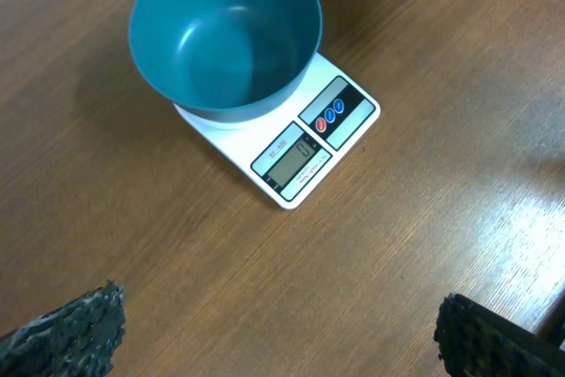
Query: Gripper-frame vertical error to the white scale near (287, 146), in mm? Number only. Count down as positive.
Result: 42
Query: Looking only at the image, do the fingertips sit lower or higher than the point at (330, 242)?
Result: lower
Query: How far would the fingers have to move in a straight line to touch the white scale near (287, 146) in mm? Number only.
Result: 267
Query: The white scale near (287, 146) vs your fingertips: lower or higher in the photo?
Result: higher
